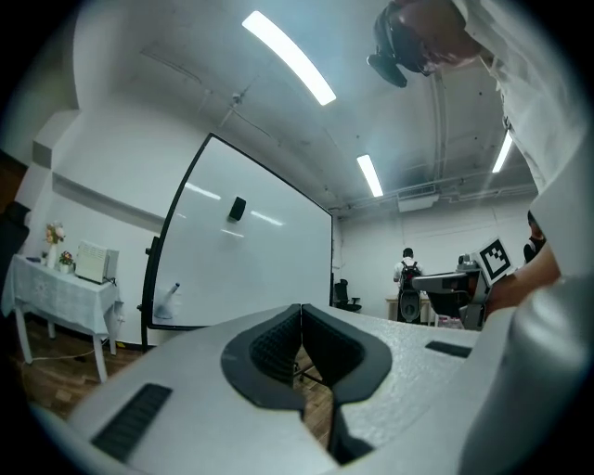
Camera-wise, pixel (413, 174) or pixel (410, 253), which is closer? Reply in plain English.
The nearer one is pixel (410, 253).
What's the camera depth reading for pixel (346, 111)? I need it in meters. Reply in plain English.
The depth is 1.68m.
What is the depth separation between pixel (268, 263) and pixel (308, 161), the farther of the two? I need it in meters. Reply in plain English.
Depth difference is 1.90m.
Let me know the depth of pixel (289, 166). I need it in meters. Reply in plain English.
The camera is 2.59m from pixel (289, 166).
Estimate depth: pixel (326, 139). I need it in meters. Reply in plain English.
Roughly 2.21m from the viewpoint.
For the log: distance between pixel (268, 263) and pixel (308, 161)? I need it in meters. Reply in plain English.
Best guess: 2.53m.
